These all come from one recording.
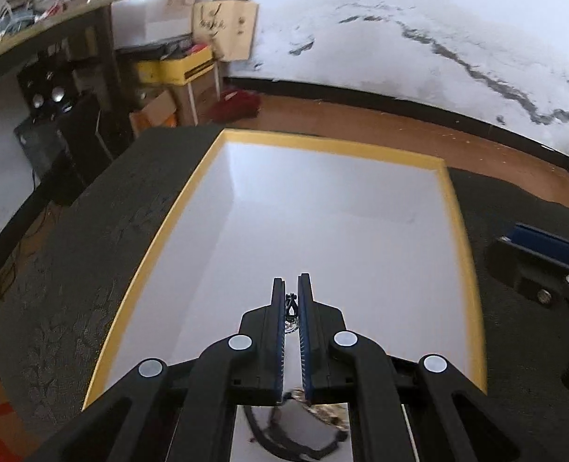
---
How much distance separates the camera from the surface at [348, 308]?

0.279 m.

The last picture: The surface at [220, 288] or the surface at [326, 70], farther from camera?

The surface at [326, 70].

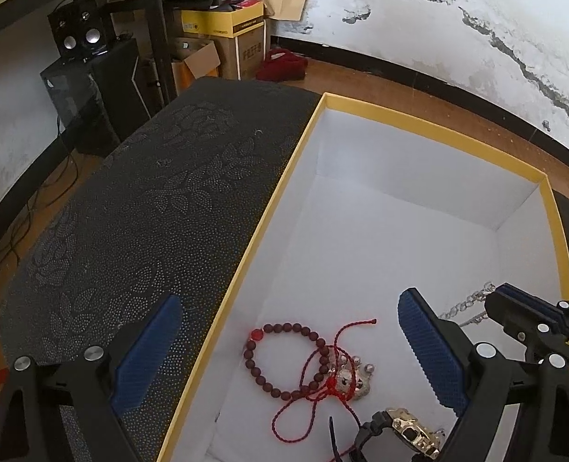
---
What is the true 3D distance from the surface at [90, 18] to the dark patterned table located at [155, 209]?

0.756 m.

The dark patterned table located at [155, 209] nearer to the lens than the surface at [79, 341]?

No.

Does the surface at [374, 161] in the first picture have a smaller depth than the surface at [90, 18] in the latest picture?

Yes.

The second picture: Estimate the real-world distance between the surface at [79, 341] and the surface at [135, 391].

0.206 m.

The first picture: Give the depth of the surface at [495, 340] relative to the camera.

0.244 m.

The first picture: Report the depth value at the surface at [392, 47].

1.168 m.

